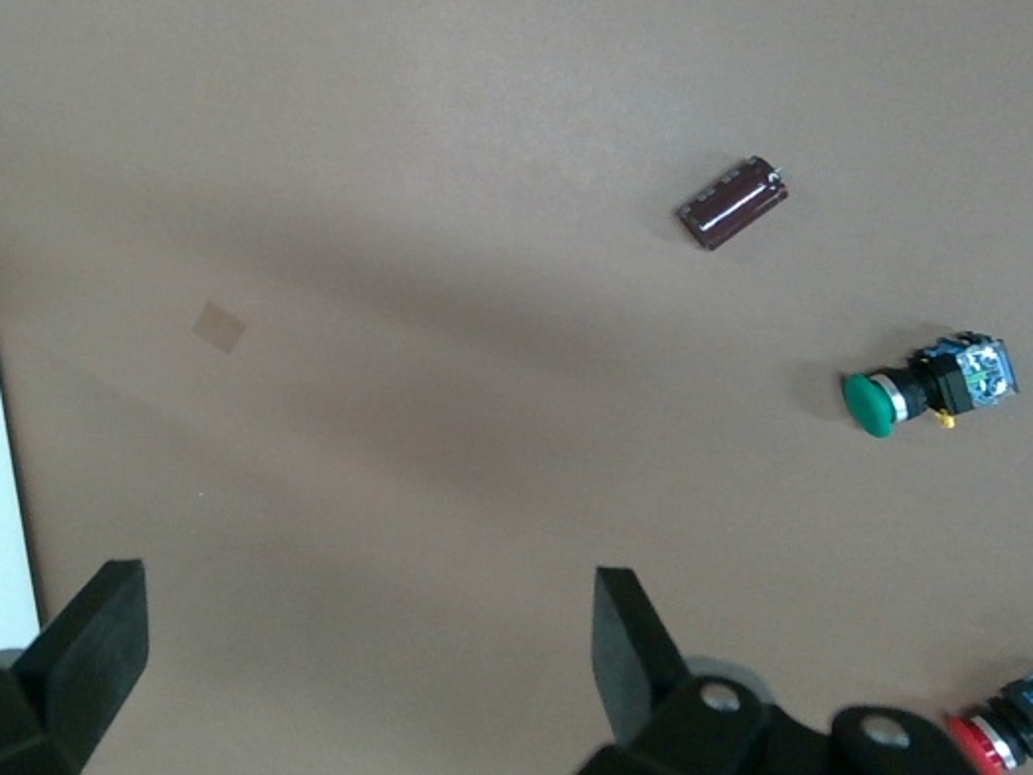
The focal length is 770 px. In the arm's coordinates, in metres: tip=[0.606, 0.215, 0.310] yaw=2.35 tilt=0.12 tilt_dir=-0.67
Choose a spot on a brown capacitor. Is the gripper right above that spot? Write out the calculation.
Brown capacitor: at (748, 192)
Spot straight below the gripper: (465, 335)
Offset right in the picture ≈ 0.157 m
Offset up in the picture ≈ 0.087 m
Picture right, in the arm's axes = (cos(yaw), sin(yaw)) = (cos(2.35), sin(2.35)) = (-0.703, 0.711)
Picture up, in the arm's axes = (-sin(yaw), cos(yaw)) = (-0.711, -0.703)
Move = offset right × picture right + offset up × picture up = 0.157 × (-0.703, 0.711) + 0.087 × (-0.711, -0.703) = (-0.172, 0.050) m
Goal = tip + move = (0.606, 0.215) + (-0.172, 0.050) = (0.434, 0.265) m
Length of the move = √((-0.172)² + 0.050²) = 0.179 m
Lined up (within 0.02 m)? 0.179 ≥ 0.02, so no
